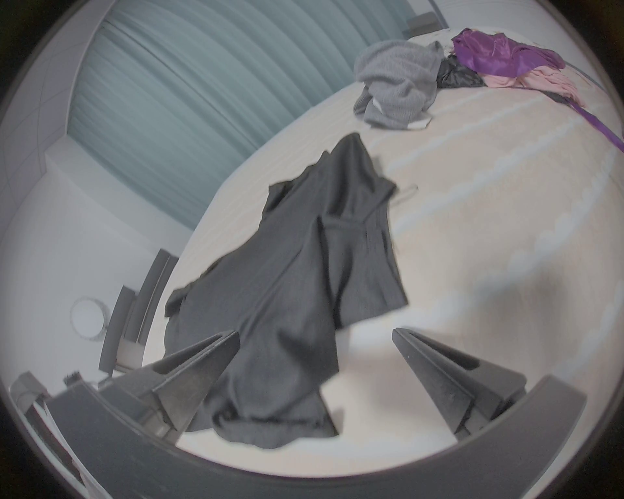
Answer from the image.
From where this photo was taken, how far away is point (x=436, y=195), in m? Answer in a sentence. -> Point (x=436, y=195) sits 0.118 m from the camera.
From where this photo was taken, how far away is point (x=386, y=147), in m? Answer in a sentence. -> Point (x=386, y=147) sits 0.190 m from the camera.
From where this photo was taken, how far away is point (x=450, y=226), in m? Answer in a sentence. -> Point (x=450, y=226) sits 0.100 m from the camera.
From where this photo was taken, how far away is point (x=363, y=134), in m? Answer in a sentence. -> Point (x=363, y=134) sits 0.243 m from the camera.
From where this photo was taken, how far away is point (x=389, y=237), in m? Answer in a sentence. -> Point (x=389, y=237) sits 0.125 m from the camera.
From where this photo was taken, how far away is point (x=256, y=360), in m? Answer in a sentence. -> Point (x=256, y=360) sits 0.140 m from the camera.
